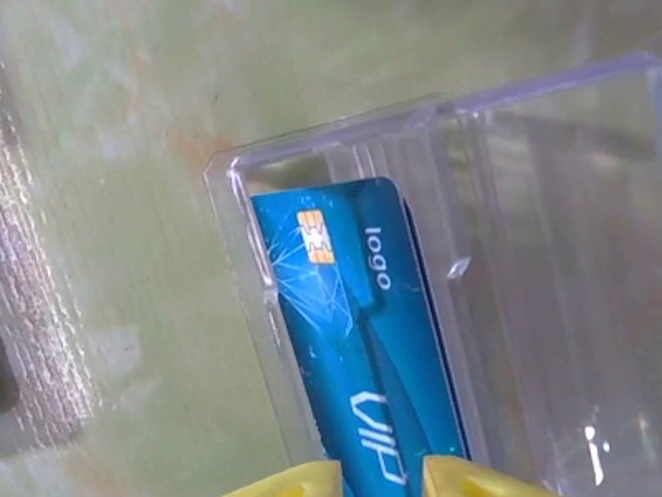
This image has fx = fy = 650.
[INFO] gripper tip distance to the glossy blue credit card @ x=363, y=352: 3.7 cm.
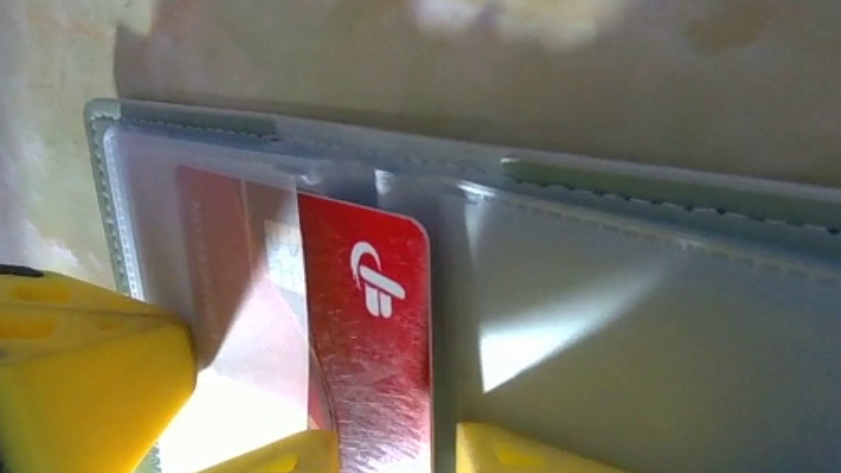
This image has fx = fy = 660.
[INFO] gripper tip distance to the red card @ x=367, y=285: 2.6 cm.
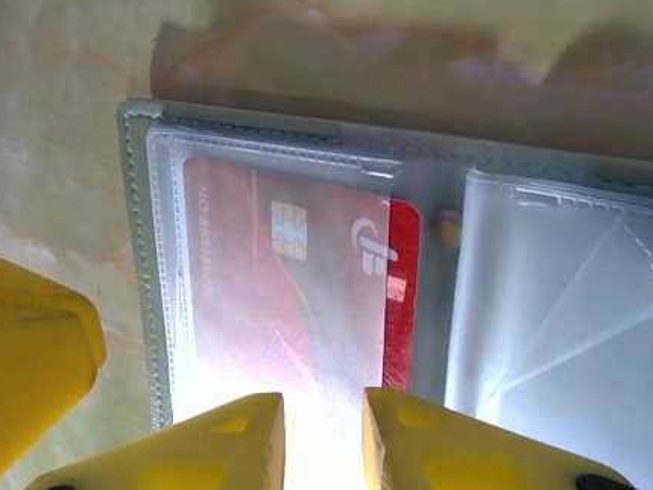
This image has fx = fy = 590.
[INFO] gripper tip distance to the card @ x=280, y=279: 3.7 cm.
